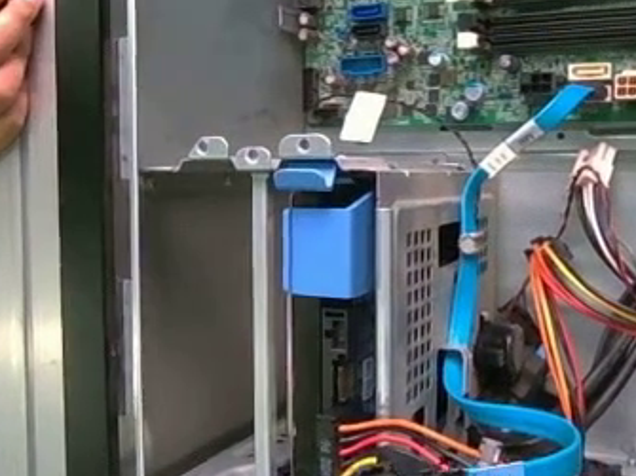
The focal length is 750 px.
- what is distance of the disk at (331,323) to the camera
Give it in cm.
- about 22.8 centimetres
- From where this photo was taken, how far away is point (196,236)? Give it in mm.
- about 309 millimetres
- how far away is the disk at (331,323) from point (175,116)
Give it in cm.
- about 11.9 centimetres
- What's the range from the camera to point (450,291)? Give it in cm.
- about 28.6 centimetres
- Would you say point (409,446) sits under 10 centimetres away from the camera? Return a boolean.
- false
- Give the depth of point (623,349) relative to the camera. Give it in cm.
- about 27.4 centimetres
